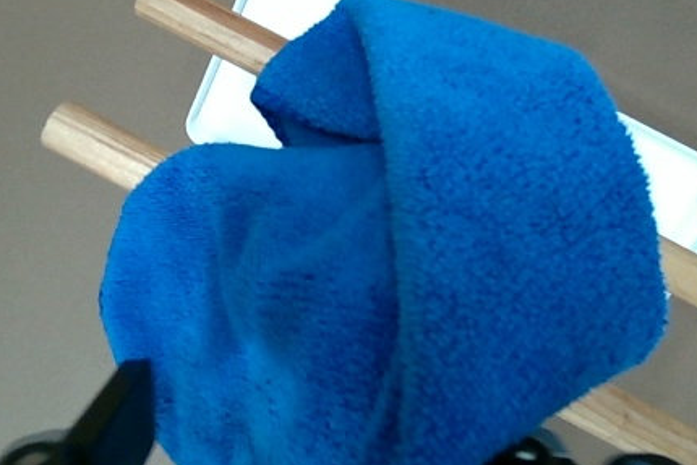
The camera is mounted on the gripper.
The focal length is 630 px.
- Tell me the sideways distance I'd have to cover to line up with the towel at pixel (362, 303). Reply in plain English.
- The horizontal offset in the image from the tool tip to the towel at pixel (362, 303) is 1.5 cm right.
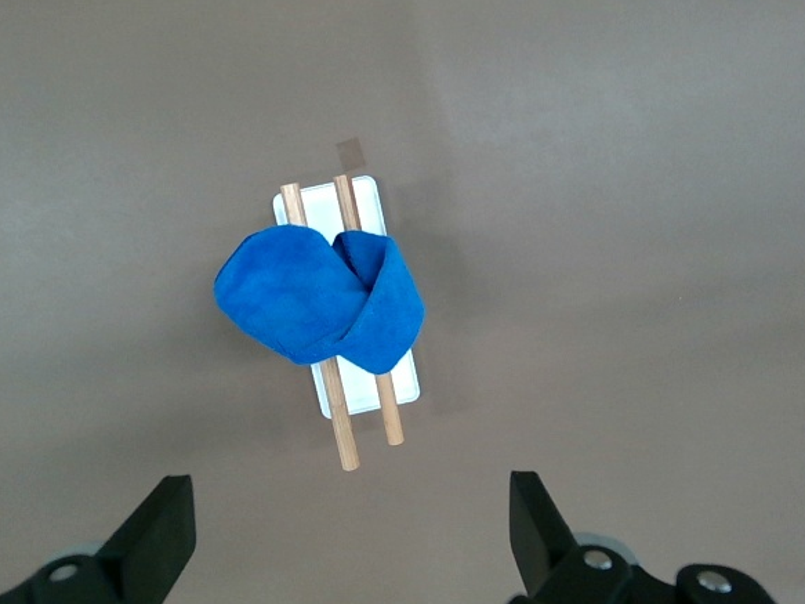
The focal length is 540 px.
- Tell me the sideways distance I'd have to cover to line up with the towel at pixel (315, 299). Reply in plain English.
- The horizontal offset in the image from the tool tip to the towel at pixel (315, 299) is 4.2 cm left.
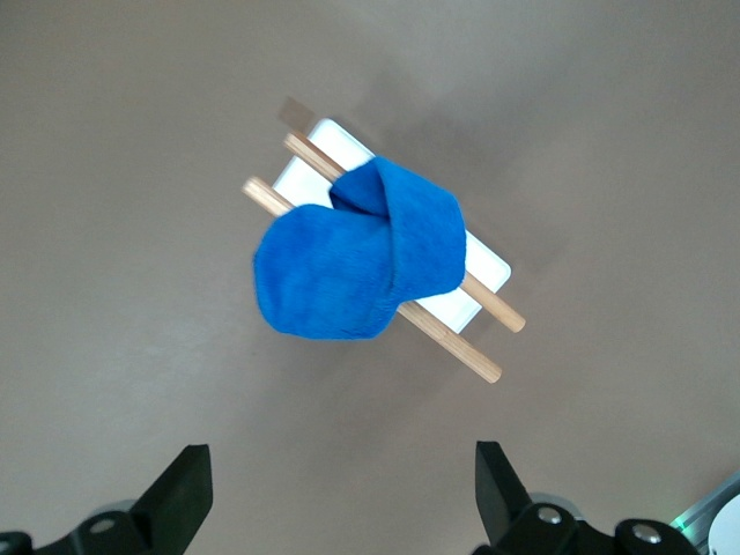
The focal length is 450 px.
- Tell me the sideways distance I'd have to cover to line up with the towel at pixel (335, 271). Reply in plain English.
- The horizontal offset in the image from the tool tip to the towel at pixel (335, 271) is 1.4 cm left.
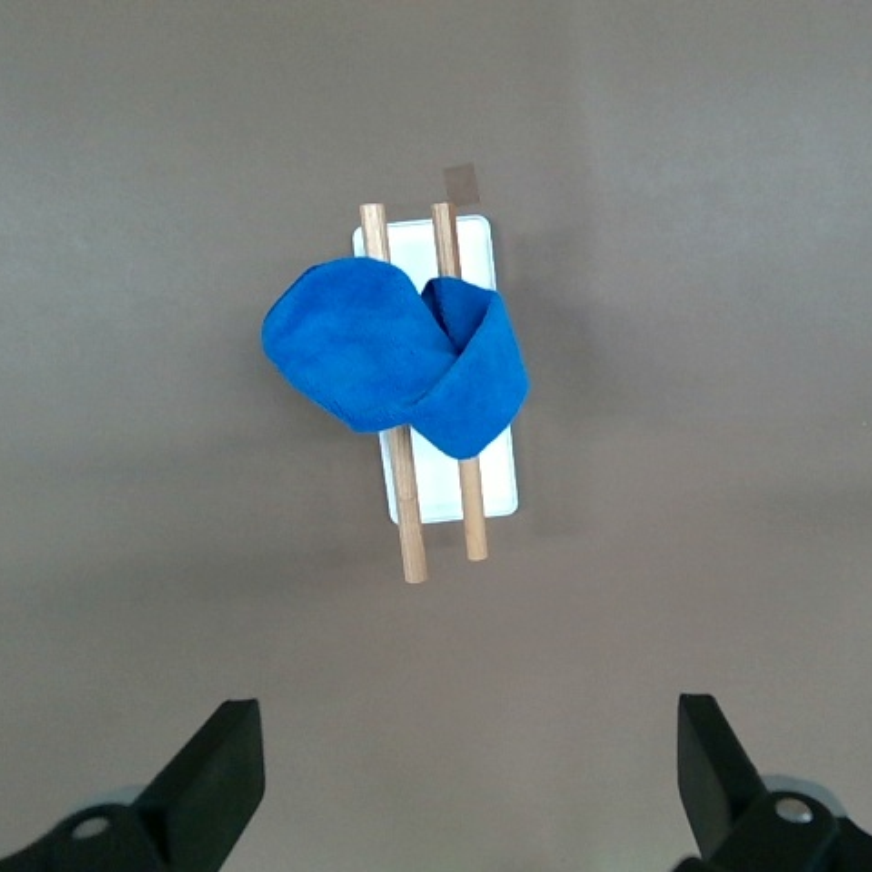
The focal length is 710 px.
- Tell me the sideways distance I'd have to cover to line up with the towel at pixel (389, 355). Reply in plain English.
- The horizontal offset in the image from the tool tip to the towel at pixel (389, 355) is 6.1 cm left.
